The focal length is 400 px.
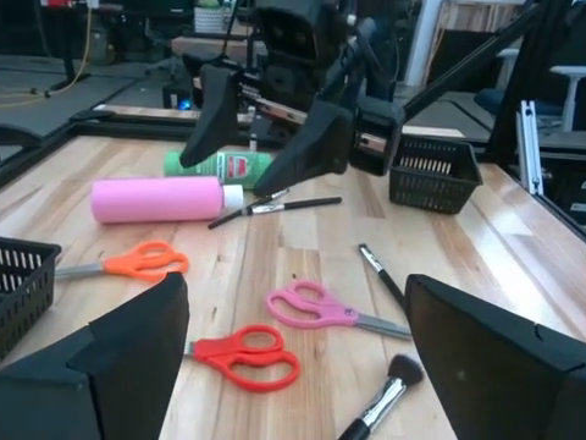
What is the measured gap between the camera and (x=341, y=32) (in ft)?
0.890

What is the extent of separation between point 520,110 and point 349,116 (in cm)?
48.7

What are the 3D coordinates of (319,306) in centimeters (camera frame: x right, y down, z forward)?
(2.2, 7.4, 34.1)

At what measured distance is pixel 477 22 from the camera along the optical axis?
3659mm

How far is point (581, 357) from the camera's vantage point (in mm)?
65

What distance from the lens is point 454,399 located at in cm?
8.7

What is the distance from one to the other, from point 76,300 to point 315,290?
20.9 cm

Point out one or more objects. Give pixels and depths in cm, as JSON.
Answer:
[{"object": "pink scissors", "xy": [311, 304], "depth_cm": 34.2}, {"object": "orange scissors", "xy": [136, 259], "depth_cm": 37.1}]

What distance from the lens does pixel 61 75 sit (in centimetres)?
365.4

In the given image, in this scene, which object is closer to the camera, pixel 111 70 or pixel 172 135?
pixel 172 135

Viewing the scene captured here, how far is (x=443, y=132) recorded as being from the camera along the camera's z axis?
0.796 m

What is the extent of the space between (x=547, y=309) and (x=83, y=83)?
14.075 feet

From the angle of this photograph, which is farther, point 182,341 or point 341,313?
point 341,313

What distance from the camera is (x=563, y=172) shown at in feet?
2.236

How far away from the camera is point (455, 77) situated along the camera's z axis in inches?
24.39

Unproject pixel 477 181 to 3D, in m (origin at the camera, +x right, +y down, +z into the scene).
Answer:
(0.218, -0.045, 0.480)

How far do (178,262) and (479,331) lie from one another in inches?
13.35

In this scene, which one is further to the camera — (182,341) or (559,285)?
(559,285)
